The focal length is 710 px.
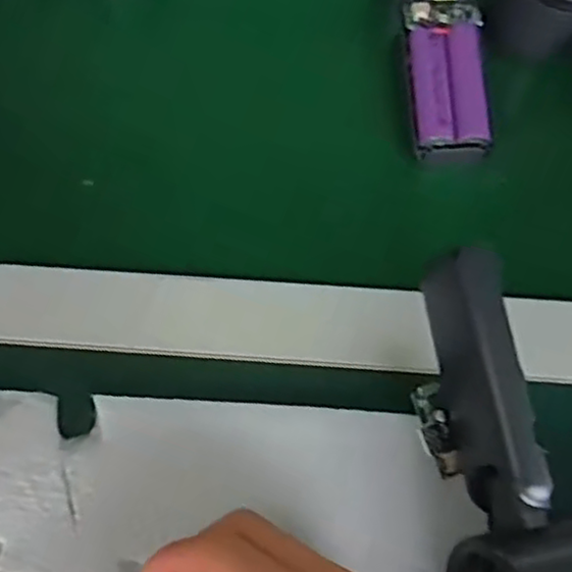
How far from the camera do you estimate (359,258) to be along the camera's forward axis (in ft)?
1.447

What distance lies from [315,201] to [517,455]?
8.29 inches

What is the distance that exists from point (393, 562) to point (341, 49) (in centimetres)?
28.7

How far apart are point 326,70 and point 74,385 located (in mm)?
237

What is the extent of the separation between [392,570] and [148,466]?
4.46 inches

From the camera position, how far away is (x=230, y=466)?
315 mm

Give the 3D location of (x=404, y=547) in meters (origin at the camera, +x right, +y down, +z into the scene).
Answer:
(0.050, 0.111, 0.305)

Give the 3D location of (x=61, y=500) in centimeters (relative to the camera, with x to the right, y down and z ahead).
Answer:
(-9.8, 9.3, 30.3)

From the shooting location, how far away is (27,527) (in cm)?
30.0

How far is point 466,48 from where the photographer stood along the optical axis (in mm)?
377

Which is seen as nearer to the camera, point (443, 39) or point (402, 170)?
point (443, 39)

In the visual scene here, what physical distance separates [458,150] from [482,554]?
0.201 meters

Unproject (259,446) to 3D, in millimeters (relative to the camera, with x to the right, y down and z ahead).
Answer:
(-12, 72, 317)

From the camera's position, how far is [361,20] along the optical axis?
0.426 metres

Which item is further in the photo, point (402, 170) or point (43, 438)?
point (402, 170)

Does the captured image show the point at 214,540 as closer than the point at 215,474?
Yes

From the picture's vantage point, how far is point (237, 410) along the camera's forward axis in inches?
12.65

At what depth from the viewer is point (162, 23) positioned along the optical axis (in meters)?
0.430

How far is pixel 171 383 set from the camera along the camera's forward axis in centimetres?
32.9

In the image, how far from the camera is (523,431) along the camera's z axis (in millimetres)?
275

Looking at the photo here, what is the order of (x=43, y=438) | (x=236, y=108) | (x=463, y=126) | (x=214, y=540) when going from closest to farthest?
(x=214, y=540)
(x=43, y=438)
(x=463, y=126)
(x=236, y=108)

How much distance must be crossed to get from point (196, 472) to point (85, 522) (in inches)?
2.05

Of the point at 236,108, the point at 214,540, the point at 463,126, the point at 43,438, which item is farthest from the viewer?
the point at 236,108
